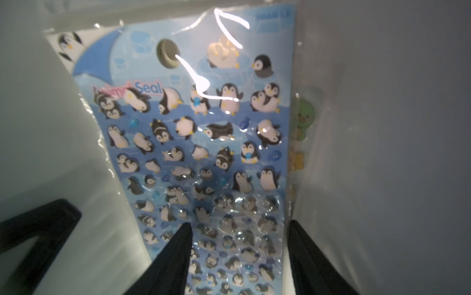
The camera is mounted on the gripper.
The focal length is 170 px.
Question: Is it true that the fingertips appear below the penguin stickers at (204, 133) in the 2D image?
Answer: yes

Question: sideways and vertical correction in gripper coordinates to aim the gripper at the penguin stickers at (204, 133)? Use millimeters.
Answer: left: 20, up: 56

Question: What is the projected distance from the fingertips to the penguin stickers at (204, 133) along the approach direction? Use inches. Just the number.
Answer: 0.4

